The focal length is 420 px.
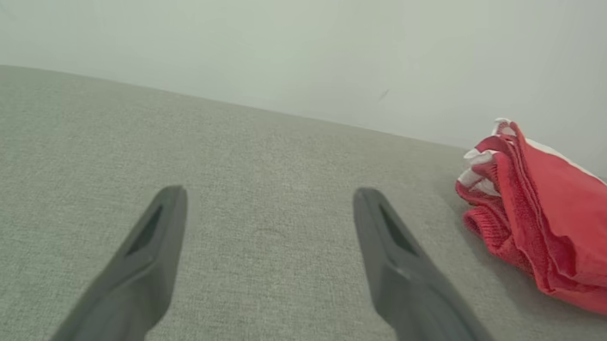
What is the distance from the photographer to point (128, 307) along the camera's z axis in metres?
0.071

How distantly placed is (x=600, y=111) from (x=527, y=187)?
0.564 meters

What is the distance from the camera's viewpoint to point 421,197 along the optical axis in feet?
1.228

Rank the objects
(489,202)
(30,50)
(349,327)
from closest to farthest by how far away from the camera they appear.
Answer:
(349,327)
(489,202)
(30,50)

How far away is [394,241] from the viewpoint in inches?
3.54

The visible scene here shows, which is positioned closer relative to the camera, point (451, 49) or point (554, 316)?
point (554, 316)

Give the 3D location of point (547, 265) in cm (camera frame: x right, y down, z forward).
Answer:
(16.0, 6.3, 28.5)

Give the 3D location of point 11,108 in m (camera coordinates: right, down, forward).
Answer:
(-0.258, -0.056, 0.341)

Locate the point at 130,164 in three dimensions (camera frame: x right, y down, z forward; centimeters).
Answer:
(-13.1, -0.5, 30.6)

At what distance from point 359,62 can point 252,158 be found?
14.52 inches

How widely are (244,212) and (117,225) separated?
85 mm

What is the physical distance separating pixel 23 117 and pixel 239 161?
19.1 cm

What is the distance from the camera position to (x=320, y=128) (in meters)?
0.469

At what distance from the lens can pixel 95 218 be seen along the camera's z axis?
9.82 inches

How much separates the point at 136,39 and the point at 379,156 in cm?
40.9

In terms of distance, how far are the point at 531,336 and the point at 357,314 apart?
11.6 cm

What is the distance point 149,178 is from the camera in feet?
0.971

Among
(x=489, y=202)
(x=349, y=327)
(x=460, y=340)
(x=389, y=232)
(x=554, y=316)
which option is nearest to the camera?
(x=460, y=340)

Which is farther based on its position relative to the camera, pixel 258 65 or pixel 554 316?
pixel 258 65

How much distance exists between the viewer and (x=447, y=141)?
0.749 m

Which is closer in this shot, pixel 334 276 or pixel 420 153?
pixel 334 276

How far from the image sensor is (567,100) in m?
0.738

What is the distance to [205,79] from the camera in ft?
2.114
